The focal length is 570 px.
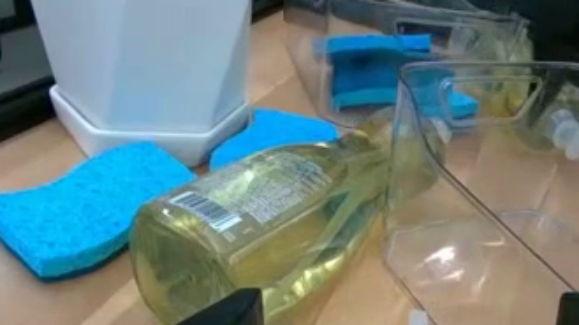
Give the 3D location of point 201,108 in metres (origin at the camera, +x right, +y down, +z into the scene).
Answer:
(-0.056, -0.035, 0.387)

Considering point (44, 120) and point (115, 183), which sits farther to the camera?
point (44, 120)

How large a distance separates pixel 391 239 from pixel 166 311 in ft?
0.489

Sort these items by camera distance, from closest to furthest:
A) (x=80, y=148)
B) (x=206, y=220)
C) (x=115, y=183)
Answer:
(x=206, y=220), (x=115, y=183), (x=80, y=148)

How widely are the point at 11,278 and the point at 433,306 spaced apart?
218 mm

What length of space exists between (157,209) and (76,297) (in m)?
0.083

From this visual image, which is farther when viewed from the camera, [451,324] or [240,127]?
[240,127]

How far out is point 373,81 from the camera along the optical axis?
52.3cm

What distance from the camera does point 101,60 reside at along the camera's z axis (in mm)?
361

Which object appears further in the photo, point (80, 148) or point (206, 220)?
point (80, 148)

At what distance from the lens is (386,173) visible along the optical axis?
1.101ft

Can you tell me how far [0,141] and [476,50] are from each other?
36.2 centimetres

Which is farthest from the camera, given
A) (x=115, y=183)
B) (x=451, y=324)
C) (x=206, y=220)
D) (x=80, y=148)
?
(x=80, y=148)

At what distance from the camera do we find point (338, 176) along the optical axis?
0.296 m

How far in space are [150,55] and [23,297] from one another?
15.4 centimetres

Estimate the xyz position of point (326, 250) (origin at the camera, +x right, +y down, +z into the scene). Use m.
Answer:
(0.019, 0.044, 0.279)

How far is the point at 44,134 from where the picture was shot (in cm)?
42.1

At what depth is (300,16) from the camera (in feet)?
2.174

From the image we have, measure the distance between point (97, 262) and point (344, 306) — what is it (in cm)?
13.0

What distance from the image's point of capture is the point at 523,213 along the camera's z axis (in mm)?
400

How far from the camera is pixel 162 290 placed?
253mm

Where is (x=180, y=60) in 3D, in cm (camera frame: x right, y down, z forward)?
(-6.5, -6.1, 36.3)

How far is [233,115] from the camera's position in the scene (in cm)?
41.6
